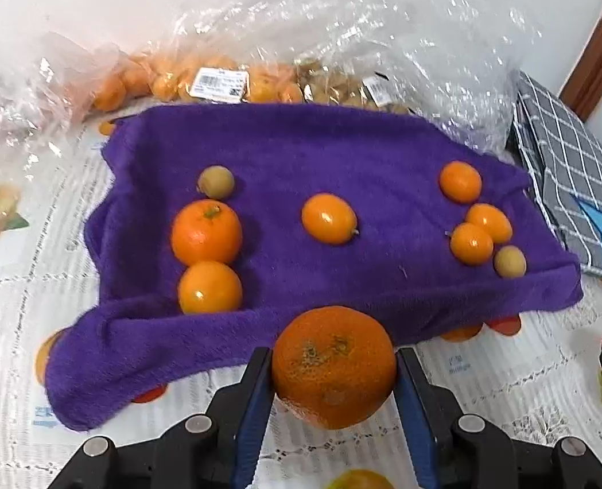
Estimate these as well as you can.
The small brown fruit located at <216, 181> sits 24 cm from the camera.
The lone kumquat located at <329, 217> sits 22 cm from the camera.
The purple towel located at <317, 156> sits 31 cm from the camera.
The point at <562, 294> sits 22 cm from the camera.
The point at <457, 60> sits 32 cm from the camera.
The point at <558, 305> sits 23 cm from the camera.
